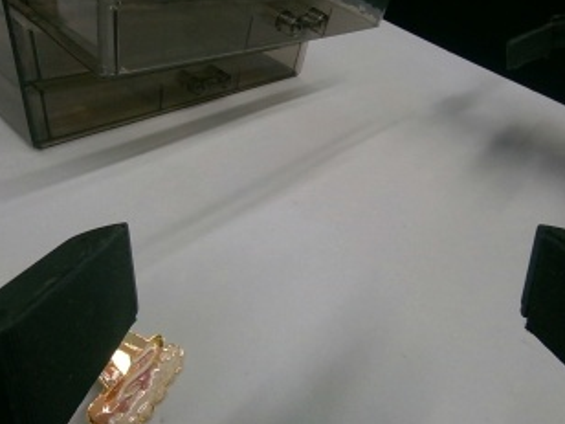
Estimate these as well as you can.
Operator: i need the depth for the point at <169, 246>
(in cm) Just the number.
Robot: 19.7
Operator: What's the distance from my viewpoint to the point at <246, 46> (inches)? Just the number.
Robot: 8.0
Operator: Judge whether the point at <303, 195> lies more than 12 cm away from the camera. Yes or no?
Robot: Yes.
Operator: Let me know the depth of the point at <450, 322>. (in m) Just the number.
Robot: 0.202
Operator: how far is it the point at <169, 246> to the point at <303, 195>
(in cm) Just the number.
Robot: 9.2
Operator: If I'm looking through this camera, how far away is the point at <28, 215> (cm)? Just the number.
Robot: 18.9
